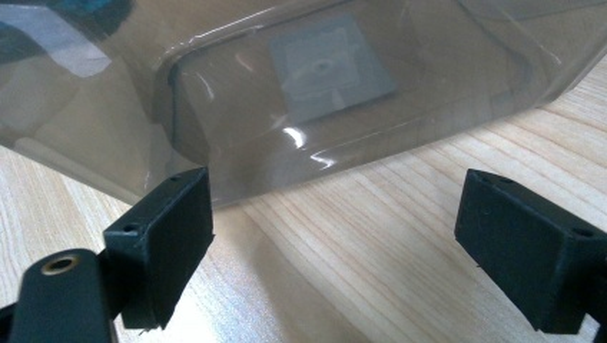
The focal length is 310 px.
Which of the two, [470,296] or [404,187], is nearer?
[470,296]

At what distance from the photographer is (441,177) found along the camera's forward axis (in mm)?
120

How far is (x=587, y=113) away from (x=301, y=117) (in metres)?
0.116

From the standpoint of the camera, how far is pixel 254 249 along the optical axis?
4.74 inches

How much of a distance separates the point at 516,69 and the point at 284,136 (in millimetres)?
110

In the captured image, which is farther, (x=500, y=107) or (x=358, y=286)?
(x=500, y=107)

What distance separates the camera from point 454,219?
11.1 centimetres

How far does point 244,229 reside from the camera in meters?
0.126

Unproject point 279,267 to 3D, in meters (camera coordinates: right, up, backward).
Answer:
(-0.009, -0.036, -0.115)

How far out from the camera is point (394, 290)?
0.103 m

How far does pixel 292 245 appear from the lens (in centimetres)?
11.8

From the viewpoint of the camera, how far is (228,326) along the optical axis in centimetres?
10.8

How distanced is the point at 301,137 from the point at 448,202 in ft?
0.223

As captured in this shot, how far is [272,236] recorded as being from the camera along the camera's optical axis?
0.398ft

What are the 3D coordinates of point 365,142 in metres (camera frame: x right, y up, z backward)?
(0.027, 0.013, -0.136)

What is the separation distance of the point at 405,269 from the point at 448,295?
0.58 inches

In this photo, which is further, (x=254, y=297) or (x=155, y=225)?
(x=254, y=297)

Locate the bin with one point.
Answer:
(235, 92)
